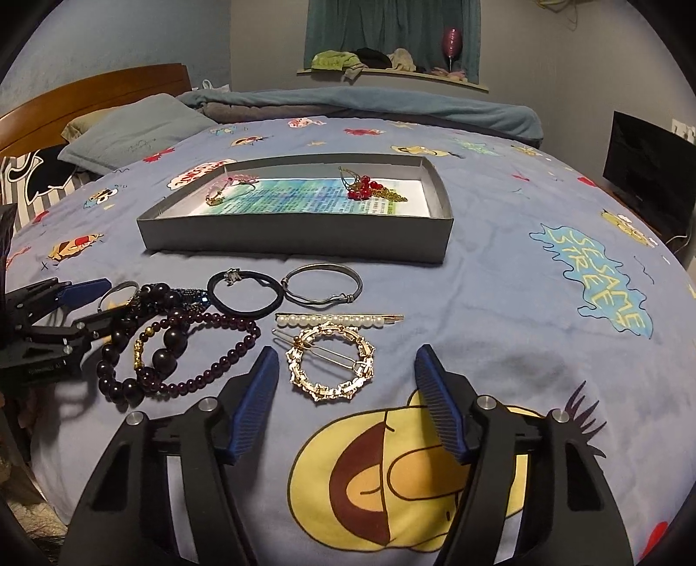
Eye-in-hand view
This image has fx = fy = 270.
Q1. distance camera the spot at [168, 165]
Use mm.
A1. Its depth is about 516mm.

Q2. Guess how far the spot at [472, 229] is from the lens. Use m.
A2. It's roughly 0.224m from the lens.

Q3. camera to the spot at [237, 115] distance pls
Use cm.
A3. 101.2cm from the camera.

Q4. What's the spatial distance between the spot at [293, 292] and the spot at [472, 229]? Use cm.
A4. approx 17.0cm

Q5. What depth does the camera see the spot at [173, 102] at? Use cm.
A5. Approximately 87.3cm.

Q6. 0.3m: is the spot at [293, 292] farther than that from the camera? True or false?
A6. False

